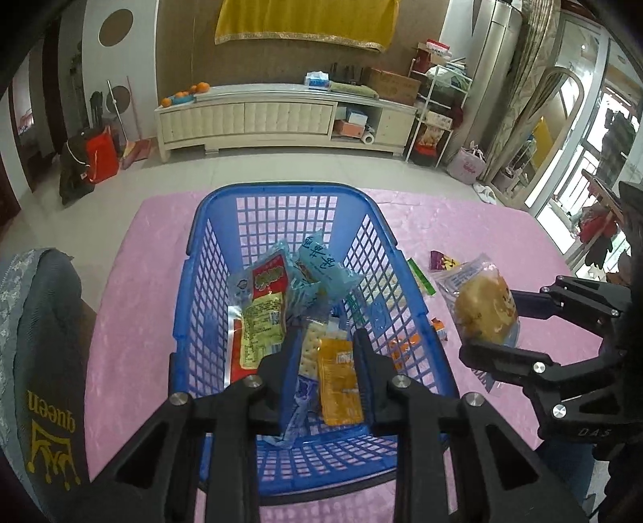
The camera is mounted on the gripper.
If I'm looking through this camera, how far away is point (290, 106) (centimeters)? Approx. 119.4 centimeters.
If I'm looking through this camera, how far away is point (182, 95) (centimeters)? Approx. 97.7 centimeters.
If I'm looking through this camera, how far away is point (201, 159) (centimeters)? Approx. 125.9 centimeters.
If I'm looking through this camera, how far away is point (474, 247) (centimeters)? Approx. 42.9 centimeters.
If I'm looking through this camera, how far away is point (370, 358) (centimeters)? Approx. 9.5 centimeters.
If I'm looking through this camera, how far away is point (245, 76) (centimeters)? Approx. 119.7 centimeters.
